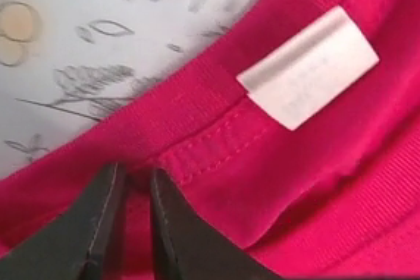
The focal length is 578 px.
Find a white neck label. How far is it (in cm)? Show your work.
Position in the image: (307, 65)
Edge pixels: (259, 107), (361, 32)
Size in the image = √((361 − 259)² + (107 − 32)²) = 127 px
Real size ≈ 2.9 cm
Distance = focal length × real size / size in the image = 578 × 2.9 / 127 = 13.2 cm
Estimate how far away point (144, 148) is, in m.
0.15
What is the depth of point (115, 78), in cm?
14.2
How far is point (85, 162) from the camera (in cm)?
15.0
